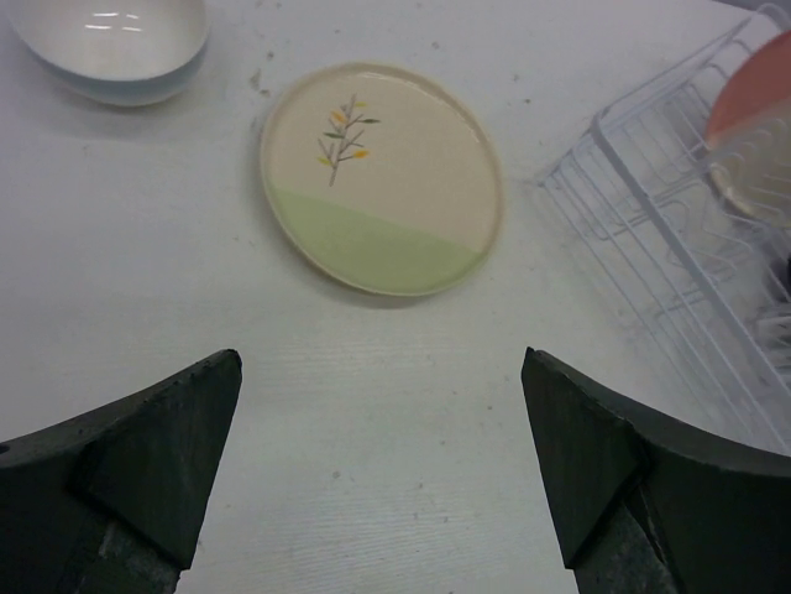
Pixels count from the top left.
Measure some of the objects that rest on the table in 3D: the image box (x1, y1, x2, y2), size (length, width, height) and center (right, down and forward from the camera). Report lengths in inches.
beige and green plate: [261, 63, 503, 296], [8.1, 8.1, 0.8], [-0.2, -4.0, 16.0] in

